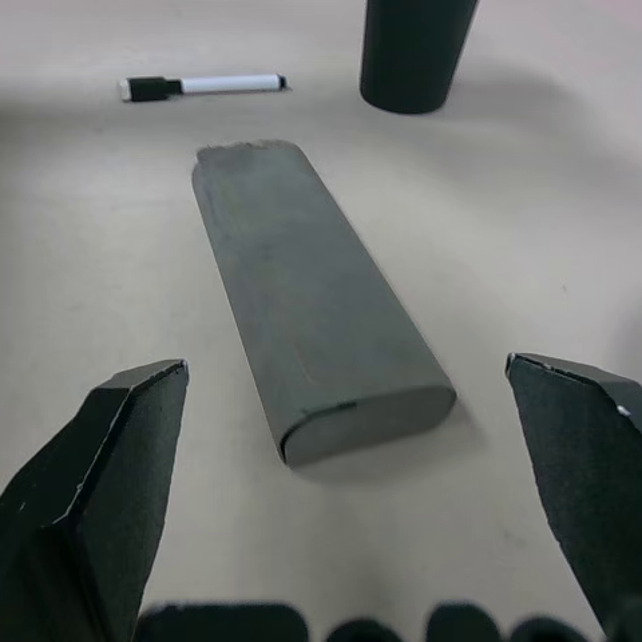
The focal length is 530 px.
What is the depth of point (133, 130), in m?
0.290
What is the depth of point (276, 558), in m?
0.143
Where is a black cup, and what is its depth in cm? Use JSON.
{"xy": [413, 51], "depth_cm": 29.9}
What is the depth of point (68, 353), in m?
0.186
